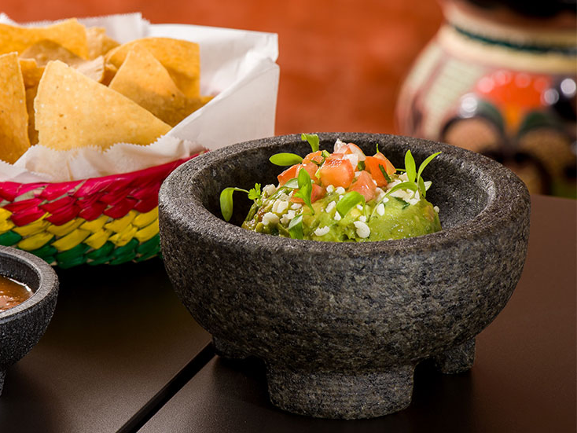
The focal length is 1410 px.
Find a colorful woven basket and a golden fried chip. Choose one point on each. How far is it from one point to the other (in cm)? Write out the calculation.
Colorful woven basket: at (45, 217), depth ≈ 78.1 cm
Golden fried chip: at (89, 113), depth ≈ 80.6 cm
Gap in the image plane ≈ 6.4 cm
Depth gap = 80.6 - 78.1 = 2.5 cm
Distance = sqrt(gap in the image plane^2 + depth gap^2) = sqrt(6.4^2 + 2.5^2) = 6.9 cm
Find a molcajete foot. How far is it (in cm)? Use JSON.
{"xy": [340, 392], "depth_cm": 67.0}
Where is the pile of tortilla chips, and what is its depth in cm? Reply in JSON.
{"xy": [52, 87], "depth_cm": 80.4}
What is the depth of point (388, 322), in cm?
63.4
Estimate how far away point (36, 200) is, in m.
0.779
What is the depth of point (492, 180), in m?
0.698
